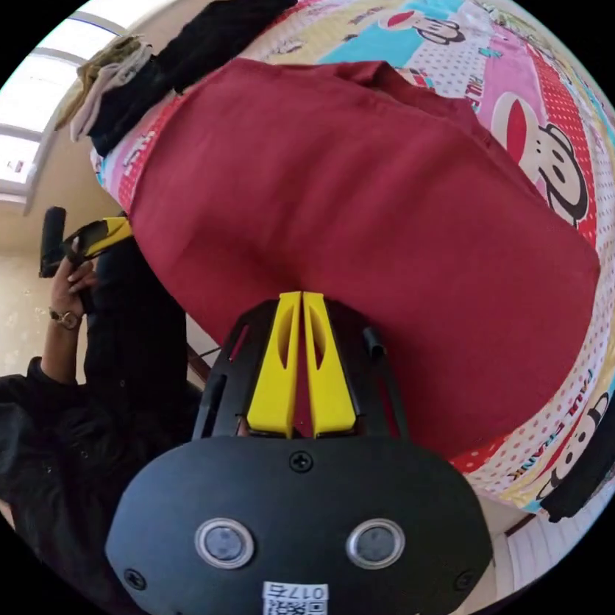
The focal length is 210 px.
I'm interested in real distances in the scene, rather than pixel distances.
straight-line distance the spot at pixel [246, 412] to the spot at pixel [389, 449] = 46 millimeters
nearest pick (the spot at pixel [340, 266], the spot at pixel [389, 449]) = The spot at pixel [389, 449]
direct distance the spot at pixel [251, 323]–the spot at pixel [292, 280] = 41 millimeters
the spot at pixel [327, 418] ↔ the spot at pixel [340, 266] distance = 77 millimeters
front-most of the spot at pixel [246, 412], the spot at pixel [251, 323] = The spot at pixel [246, 412]
